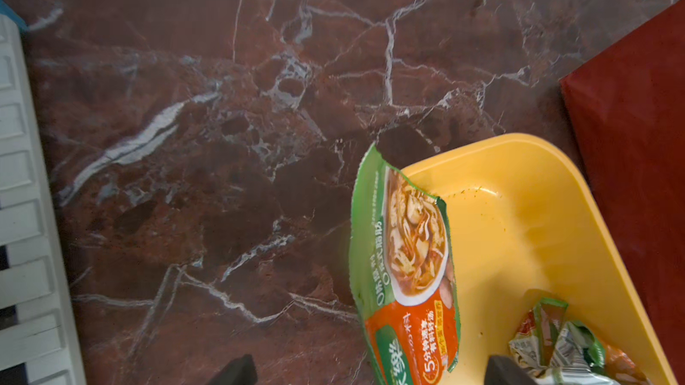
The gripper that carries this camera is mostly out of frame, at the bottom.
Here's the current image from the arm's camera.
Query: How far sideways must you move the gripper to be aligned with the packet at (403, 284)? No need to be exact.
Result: right: 2 centimeters
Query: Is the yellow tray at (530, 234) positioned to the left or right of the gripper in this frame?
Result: right
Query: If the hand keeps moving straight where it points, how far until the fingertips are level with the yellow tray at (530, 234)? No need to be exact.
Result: about 14 centimeters
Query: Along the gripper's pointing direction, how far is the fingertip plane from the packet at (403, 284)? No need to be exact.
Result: about 6 centimeters
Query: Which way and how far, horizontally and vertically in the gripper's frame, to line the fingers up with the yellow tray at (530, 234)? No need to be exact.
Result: right: 13 centimeters and down: 4 centimeters
